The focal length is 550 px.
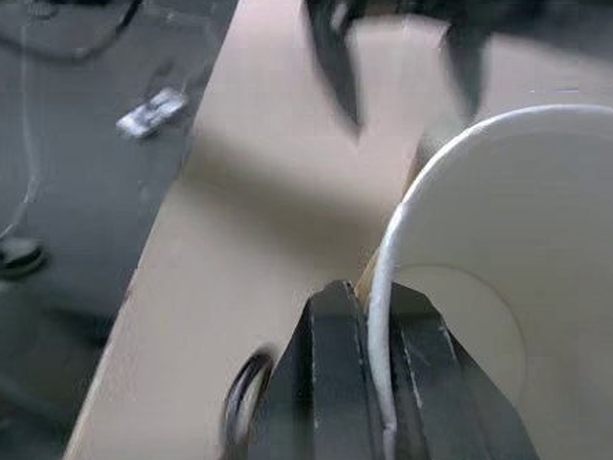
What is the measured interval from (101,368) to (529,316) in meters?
0.26

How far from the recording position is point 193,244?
381 mm

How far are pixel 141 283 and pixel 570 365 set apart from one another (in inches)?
11.18

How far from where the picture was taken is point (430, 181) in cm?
7.7

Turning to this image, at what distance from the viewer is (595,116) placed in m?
0.08

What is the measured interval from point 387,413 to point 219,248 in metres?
0.33

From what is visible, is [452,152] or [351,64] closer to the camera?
[452,152]

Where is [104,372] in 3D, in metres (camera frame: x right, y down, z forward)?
(-0.116, 0.082, 0.308)

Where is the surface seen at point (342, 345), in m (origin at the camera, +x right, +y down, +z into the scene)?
(0.004, 0.014, 0.067)

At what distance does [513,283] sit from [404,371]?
74 mm

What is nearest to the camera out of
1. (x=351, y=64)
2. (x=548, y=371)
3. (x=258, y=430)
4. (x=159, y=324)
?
(x=258, y=430)

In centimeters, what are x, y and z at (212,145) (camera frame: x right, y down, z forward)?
(-7.8, -7.0, 45.6)

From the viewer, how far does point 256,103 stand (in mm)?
503

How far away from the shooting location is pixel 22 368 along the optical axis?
44.0 centimetres

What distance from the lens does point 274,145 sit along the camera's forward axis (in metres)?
0.47

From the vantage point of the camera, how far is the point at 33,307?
46.2 cm

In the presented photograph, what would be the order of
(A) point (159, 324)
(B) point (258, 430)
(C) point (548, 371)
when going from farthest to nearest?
(A) point (159, 324) → (C) point (548, 371) → (B) point (258, 430)

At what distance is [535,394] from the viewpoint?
0.13 metres

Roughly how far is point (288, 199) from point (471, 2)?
0.695 ft

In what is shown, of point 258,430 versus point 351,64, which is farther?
point 351,64

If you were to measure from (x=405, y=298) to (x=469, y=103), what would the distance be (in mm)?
211

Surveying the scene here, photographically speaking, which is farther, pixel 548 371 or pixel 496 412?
pixel 548 371

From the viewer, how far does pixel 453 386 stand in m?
0.06
